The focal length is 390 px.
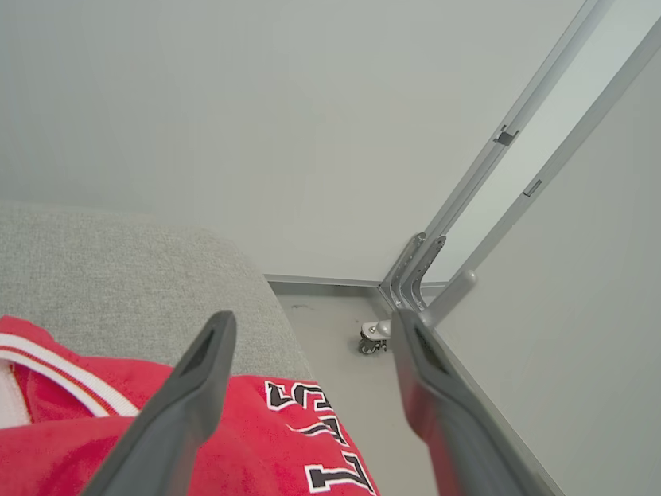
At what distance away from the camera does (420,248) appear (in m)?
0.921

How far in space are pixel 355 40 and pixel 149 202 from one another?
38.9cm

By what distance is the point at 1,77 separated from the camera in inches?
17.78

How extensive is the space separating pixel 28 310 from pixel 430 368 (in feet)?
0.753

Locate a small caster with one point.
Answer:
(370, 345)

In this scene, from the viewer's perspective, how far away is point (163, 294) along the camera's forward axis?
0.266 metres

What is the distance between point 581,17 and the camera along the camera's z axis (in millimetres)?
680

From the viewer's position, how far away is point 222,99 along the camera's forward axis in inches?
22.17

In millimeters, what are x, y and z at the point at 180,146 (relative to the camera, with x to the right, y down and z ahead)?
(-221, -149, 580)

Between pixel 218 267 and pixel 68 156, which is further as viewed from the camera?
pixel 68 156

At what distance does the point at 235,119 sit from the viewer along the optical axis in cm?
58.7

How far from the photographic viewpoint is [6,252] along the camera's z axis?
0.781 feet

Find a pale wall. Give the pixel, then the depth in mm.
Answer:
(117,89), 506 mm

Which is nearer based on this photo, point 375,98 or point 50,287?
point 50,287

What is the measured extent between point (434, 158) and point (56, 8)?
609mm

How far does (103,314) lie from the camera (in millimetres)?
229

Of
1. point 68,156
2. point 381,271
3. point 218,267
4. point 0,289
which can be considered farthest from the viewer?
point 381,271

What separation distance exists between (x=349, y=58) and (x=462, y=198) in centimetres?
39.4

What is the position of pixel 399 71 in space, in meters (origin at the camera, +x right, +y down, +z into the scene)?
(0.105, -0.270, 0.637)
